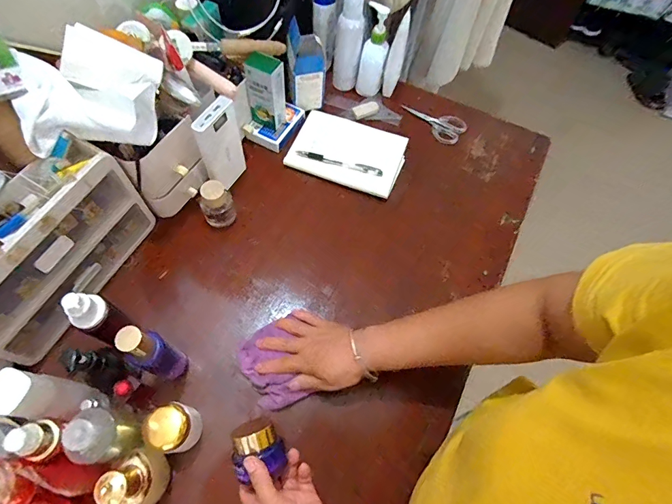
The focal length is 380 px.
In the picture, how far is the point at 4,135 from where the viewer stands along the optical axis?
0.426 m

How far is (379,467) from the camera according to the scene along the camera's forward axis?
0.517 m

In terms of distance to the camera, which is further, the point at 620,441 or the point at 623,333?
the point at 623,333

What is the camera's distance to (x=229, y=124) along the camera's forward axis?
588mm

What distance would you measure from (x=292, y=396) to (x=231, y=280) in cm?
20.6

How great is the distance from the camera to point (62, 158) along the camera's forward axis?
45.4 centimetres

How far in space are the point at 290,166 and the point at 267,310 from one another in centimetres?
26.8

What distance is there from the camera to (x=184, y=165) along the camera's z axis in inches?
22.72

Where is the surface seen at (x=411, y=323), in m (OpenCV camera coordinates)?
(0.090, 0.087, 0.474)

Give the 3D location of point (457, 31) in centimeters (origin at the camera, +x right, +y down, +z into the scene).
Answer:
(27.1, -50.1, 89.8)

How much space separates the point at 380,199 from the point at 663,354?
18.93 inches

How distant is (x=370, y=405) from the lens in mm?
541

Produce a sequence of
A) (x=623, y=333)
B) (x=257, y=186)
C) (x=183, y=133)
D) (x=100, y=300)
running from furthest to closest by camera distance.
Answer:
(x=257, y=186) → (x=183, y=133) → (x=100, y=300) → (x=623, y=333)

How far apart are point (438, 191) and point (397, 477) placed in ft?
1.524

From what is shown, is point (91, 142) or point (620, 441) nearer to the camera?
point (620, 441)

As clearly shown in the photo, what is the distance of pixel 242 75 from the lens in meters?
0.628

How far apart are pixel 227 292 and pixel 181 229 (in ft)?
0.454

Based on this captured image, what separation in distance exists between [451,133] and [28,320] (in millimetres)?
751

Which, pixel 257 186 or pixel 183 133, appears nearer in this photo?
pixel 183 133

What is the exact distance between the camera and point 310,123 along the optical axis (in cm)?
72.7

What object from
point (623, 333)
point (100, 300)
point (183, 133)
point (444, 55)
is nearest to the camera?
point (623, 333)

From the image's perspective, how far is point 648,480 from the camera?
203 millimetres

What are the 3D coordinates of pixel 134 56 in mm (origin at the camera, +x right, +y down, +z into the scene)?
(-269, -261, 489)
